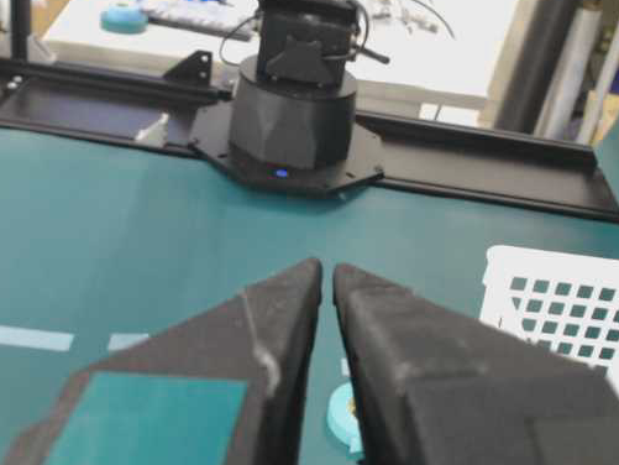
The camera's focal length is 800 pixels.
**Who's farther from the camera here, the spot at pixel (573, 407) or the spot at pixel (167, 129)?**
the spot at pixel (167, 129)

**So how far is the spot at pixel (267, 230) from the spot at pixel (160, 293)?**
around 13.7 cm

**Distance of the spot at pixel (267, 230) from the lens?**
around 72.3 cm

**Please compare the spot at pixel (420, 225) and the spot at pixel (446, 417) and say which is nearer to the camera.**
the spot at pixel (446, 417)

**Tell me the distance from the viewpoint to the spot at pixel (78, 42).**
around 119.9 cm

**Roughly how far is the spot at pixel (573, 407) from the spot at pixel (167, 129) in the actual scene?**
around 80.1 cm

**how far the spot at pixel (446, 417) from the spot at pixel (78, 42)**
around 121.1 cm

